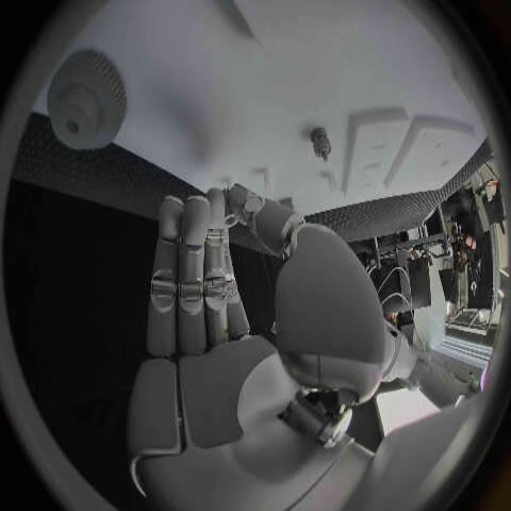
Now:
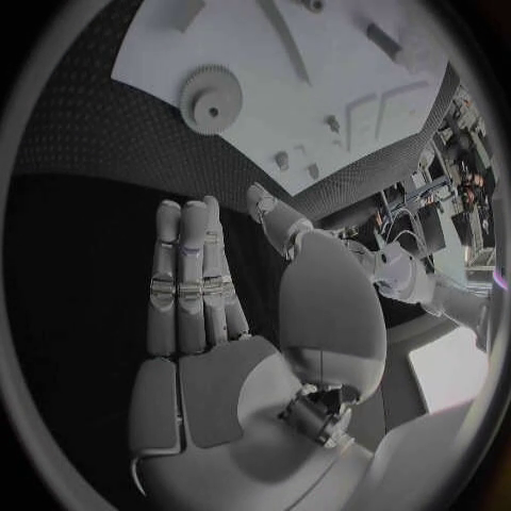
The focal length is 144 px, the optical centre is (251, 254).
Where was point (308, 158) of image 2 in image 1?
[276, 189]
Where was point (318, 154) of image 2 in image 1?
[295, 187]
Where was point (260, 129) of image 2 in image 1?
[180, 136]
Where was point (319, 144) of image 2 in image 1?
[296, 172]
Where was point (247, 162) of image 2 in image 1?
[179, 182]
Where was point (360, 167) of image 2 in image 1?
[354, 212]
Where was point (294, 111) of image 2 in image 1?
[238, 104]
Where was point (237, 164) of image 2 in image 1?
[166, 184]
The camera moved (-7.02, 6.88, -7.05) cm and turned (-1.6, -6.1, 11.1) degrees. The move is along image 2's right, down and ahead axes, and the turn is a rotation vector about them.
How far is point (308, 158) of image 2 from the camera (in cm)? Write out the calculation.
Match in image 1: (276, 189)
Lens distortion: too large to triangulate
Depth by eye ≈ 23.6 cm
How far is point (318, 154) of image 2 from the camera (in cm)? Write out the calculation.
Match in image 1: (295, 187)
Lens distortion: too large to triangulate
Depth by eye ≈ 23.2 cm
